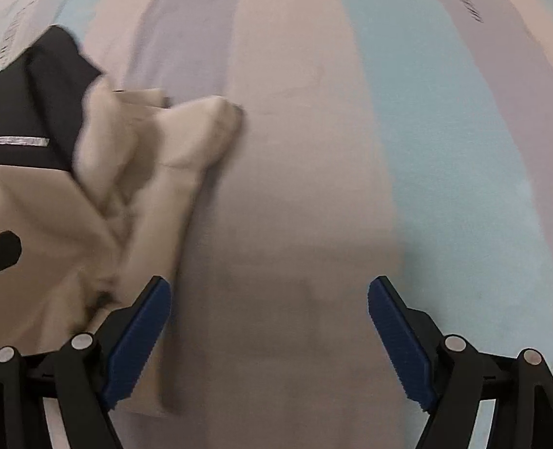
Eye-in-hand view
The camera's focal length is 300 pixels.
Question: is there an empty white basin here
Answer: no

